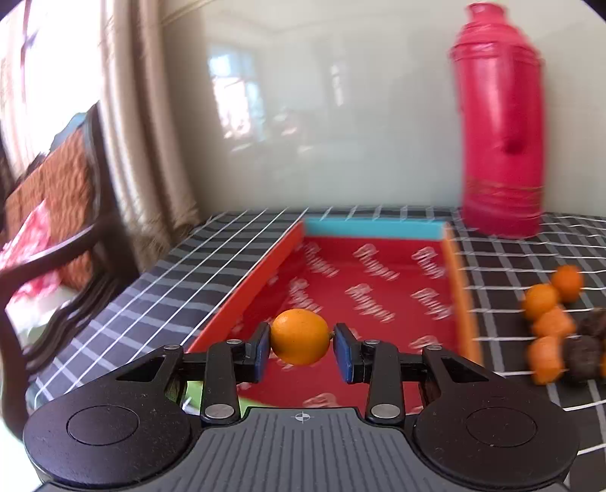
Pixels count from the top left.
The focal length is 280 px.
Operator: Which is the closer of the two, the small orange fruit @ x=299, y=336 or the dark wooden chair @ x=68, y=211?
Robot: The small orange fruit
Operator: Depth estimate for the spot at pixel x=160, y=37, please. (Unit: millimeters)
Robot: Approximately 419 mm
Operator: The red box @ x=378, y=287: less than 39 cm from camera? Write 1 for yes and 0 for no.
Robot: 1
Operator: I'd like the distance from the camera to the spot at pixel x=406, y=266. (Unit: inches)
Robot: Approximately 12.0 in
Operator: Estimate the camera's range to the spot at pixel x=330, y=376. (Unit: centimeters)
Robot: Approximately 19.5 cm
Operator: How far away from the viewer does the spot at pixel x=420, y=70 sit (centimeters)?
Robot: Approximately 38.0 cm
